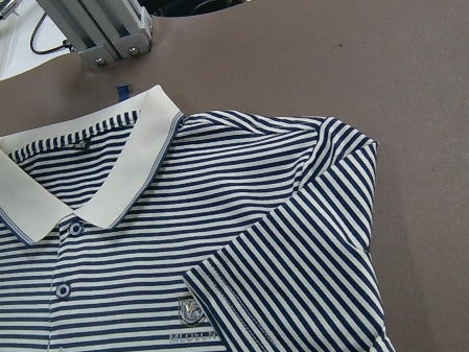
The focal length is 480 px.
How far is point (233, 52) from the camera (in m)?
0.40
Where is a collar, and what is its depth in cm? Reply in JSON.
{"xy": [28, 208], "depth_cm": 39.1}
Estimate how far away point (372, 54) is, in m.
0.36
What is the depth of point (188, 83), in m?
0.41
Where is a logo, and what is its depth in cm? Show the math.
Location: (190, 312)
Edge pixels: (191, 298), (191, 326)
Size in pixels = 326 - 298 = 28 px
True size ≈ 1.9 cm
Depth = focal length × true size / size in pixels = 480 × 1.9 / 28 = 32.6 cm
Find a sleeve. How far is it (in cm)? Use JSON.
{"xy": [288, 296], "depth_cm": 29.9}
